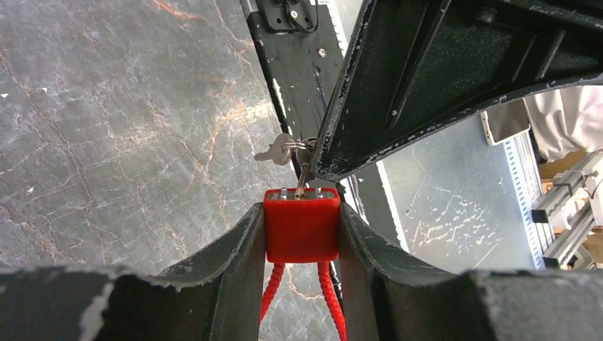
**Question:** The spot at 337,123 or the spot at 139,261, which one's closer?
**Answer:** spot at 337,123

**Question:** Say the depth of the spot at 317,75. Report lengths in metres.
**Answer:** 0.378

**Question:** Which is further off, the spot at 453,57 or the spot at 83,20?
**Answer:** spot at 83,20

